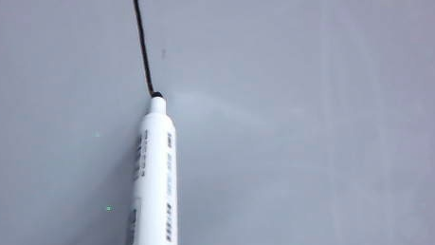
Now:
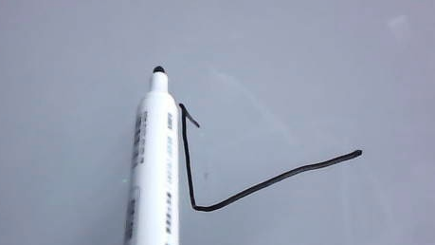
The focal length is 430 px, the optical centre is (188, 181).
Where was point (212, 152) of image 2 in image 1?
[169, 21]
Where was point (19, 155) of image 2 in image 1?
out of view
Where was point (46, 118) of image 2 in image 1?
out of view
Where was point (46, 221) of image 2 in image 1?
out of view
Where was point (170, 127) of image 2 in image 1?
moved
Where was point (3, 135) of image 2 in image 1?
out of view
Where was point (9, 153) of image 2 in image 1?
out of view
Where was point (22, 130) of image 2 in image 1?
out of view
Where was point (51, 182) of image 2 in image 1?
out of view
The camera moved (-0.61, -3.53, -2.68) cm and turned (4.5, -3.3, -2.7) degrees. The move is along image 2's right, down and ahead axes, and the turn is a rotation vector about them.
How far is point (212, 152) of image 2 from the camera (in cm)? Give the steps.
Same point in image 1: (169, 21)
Lens distortion: small
Without the rotation = (169, 21) rotated by (-4.5, 3.3, 2.7) degrees = (201, 58)
Parallax in y = 58 - 152 = -94 px
Pixels from centre = 58 - 181 = -123 px
Depth = (focal length * move down - pixels from centre * move ahead) / parallax = (430 * (-3.53) - (-123) * (-2.68)) / (-94) = (-1517.9 - 329.64) / (-94) = -1847.54 / (-94) = 19.7 cm
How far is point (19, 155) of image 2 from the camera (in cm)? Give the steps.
Same point in image 1: out of view, so can't triangulate
Estimated depth ~ 23.1 cm
